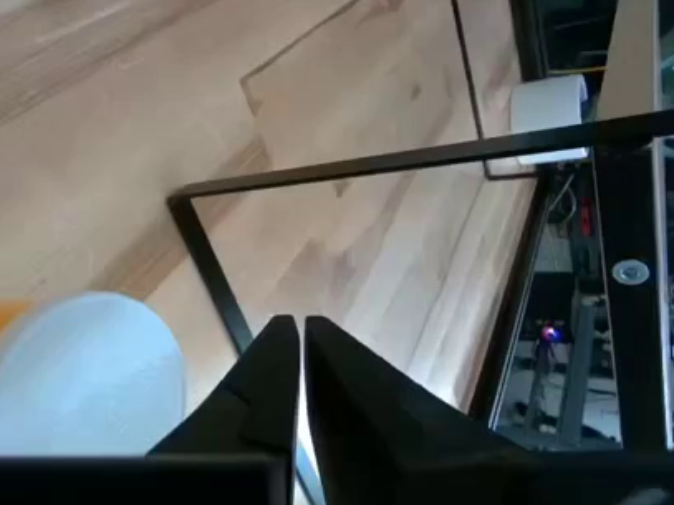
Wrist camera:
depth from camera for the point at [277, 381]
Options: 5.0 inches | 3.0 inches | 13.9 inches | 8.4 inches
3.0 inches
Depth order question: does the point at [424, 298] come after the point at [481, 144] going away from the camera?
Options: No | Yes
Yes
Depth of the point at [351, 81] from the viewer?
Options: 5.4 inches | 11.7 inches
11.7 inches
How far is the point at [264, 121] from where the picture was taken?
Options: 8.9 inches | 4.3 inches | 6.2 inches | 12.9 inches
8.9 inches
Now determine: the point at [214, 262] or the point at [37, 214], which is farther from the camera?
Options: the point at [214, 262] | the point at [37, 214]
the point at [214, 262]
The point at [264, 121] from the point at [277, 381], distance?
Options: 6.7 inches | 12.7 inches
6.7 inches
